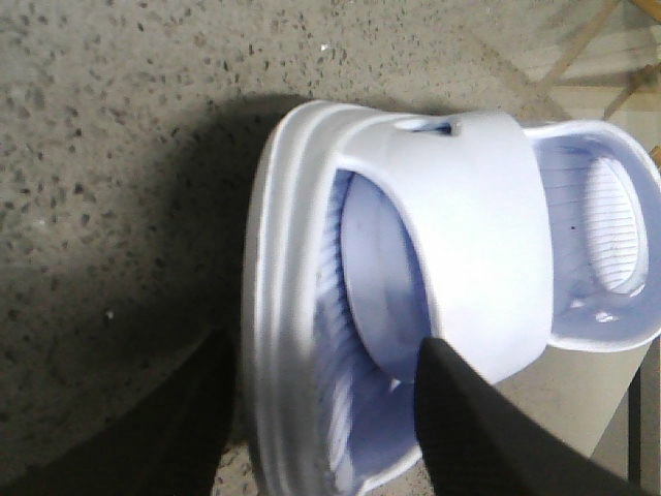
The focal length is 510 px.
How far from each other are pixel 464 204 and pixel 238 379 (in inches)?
3.13

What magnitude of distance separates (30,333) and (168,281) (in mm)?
32

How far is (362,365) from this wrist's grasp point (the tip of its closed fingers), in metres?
0.04

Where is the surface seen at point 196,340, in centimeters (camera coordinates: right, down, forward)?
(-3.5, 2.9, 13.3)

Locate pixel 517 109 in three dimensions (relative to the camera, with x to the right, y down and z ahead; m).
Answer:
(0.127, -0.081, 0.349)

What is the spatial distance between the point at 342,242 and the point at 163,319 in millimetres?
52

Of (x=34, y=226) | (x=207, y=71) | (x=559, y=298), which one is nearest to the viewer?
(x=34, y=226)

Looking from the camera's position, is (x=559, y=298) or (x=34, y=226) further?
(x=559, y=298)

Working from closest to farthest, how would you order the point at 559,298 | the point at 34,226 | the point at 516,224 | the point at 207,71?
1. the point at 34,226
2. the point at 207,71
3. the point at 516,224
4. the point at 559,298

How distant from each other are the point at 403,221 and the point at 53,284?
8.3 centimetres

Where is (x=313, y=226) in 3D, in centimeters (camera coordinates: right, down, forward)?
(-0.4, 0.0, 11.5)

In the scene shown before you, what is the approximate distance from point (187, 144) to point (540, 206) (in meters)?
0.11

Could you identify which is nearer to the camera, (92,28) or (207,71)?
(92,28)

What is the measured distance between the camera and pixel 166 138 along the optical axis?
12.5cm

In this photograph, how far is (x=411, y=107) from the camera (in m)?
0.23

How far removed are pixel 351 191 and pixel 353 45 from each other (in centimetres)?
7.3

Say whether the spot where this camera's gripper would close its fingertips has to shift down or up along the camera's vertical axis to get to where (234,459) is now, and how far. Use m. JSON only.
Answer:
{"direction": "down", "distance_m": 0.032}

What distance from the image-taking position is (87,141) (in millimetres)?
110

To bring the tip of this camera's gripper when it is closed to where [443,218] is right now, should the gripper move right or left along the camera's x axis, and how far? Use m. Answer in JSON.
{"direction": "right", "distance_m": 0.031}

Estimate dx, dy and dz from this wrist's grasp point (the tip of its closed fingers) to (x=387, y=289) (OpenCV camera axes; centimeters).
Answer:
(1.6, -1.6, 2.6)

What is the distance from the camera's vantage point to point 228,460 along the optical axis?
142 mm

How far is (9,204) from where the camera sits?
9.8 centimetres

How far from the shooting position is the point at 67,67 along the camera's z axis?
0.11m

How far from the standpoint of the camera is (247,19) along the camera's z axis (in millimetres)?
147

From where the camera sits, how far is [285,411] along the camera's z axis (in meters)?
0.11

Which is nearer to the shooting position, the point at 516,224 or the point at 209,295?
the point at 209,295

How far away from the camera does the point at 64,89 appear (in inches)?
4.18
